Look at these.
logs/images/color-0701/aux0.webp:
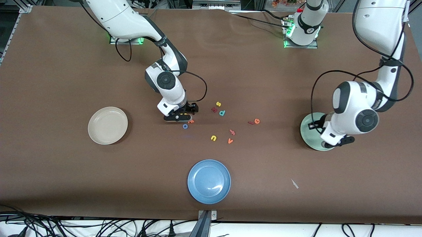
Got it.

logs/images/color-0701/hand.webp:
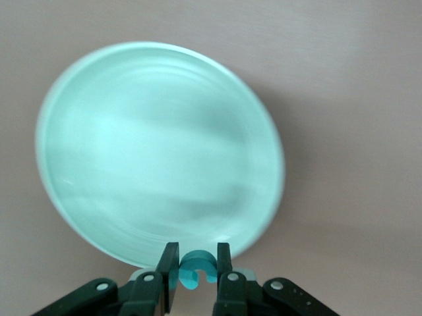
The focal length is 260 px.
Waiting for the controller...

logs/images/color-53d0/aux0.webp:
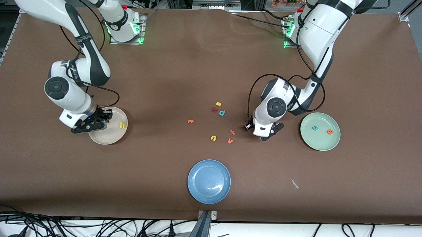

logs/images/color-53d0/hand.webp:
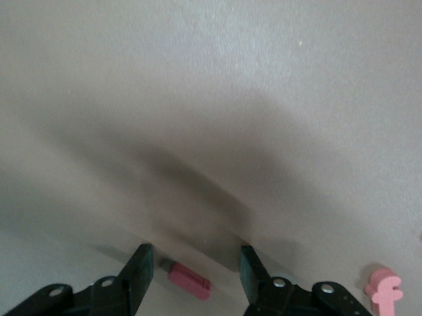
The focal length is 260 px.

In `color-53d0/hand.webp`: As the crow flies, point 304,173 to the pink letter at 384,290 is 3.3 inches.
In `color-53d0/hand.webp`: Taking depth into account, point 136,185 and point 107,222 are 1.2 inches apart.
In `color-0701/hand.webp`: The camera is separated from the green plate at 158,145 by 8.6 inches.
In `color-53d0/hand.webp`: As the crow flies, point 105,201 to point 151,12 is 4.0 inches.
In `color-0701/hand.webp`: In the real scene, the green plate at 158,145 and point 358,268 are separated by 9.0 inches, point to point.
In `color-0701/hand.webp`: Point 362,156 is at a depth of 8.3 inches.
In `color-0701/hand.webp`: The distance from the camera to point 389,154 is 8.2 inches.
